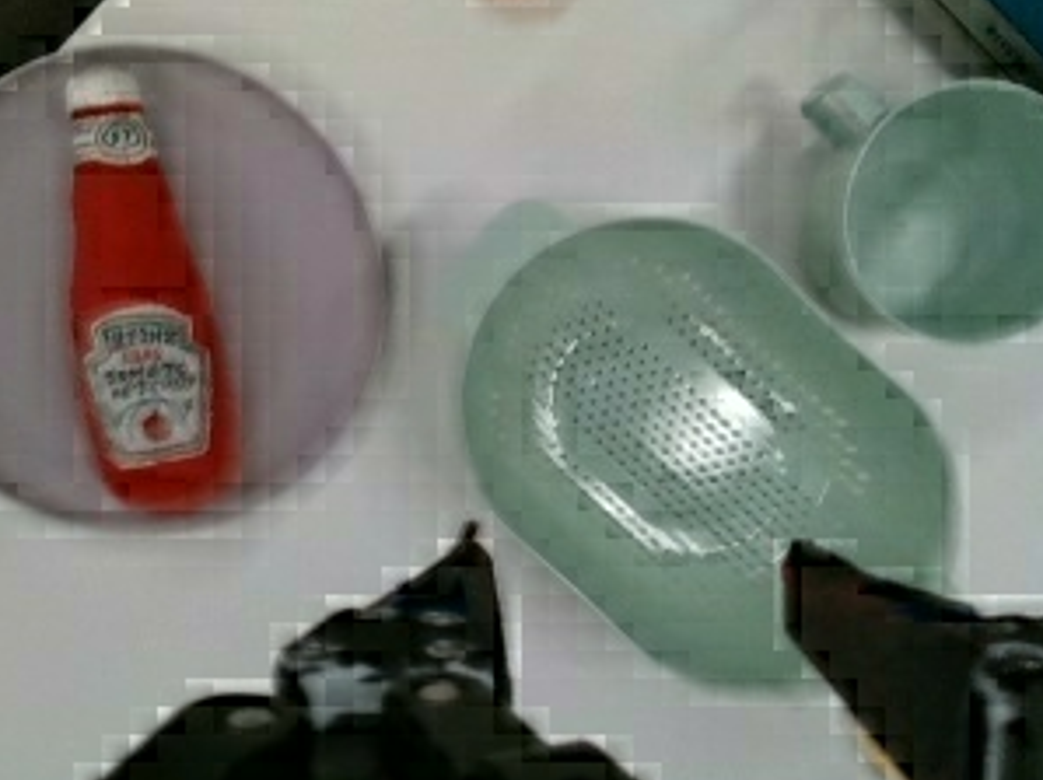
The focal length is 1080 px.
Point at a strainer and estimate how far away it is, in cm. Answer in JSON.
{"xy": [705, 442], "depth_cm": 54.5}
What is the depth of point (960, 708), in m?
0.129
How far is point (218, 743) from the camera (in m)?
0.100
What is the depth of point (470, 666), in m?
0.117
